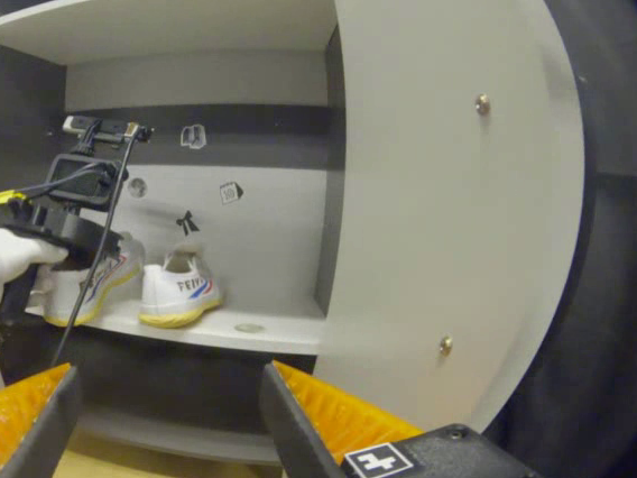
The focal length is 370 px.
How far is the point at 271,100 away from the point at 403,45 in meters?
0.426

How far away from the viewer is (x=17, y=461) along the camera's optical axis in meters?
0.051

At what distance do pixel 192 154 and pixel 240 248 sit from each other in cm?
20.3

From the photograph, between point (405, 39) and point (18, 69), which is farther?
point (18, 69)

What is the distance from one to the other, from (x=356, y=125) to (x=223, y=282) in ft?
1.392

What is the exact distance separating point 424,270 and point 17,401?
0.184 meters

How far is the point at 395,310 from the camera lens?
204 mm

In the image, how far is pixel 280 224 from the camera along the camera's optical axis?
1.992 feet

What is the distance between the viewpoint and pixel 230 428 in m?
0.447

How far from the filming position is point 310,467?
89 mm

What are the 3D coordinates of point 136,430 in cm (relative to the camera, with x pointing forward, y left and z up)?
(39.1, 22.3, -31.3)

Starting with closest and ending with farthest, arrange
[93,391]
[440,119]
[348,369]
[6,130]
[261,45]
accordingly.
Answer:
[440,119] → [348,369] → [6,130] → [93,391] → [261,45]

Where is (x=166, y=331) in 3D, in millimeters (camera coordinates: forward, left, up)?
(354, 159, -117)

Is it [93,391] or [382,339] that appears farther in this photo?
[93,391]

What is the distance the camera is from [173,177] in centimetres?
57.1

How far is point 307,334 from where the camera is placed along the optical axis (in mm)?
403

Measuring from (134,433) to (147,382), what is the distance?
14.0 cm

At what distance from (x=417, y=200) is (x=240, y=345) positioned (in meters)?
0.269

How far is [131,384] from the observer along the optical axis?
492mm

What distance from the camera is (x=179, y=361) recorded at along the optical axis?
23.38 inches

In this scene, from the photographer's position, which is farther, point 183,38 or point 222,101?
point 222,101

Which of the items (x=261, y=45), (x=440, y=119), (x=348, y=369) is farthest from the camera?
(x=261, y=45)

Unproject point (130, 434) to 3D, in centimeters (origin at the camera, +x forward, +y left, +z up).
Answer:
(38.0, 22.6, -31.7)
